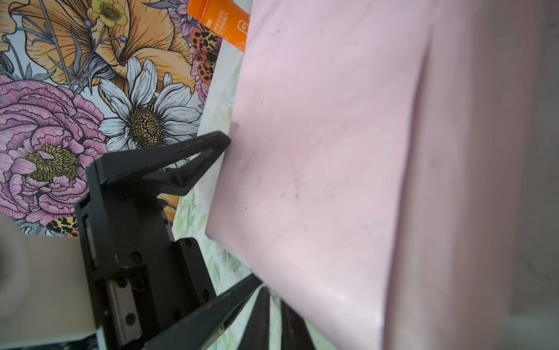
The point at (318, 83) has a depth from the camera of 7 centimeters.
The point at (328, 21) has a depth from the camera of 7 centimeters.
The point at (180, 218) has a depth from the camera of 55 centimeters.
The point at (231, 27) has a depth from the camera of 33 centimeters.
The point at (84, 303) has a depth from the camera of 11 centimeters.
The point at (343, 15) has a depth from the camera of 6 centimeters.
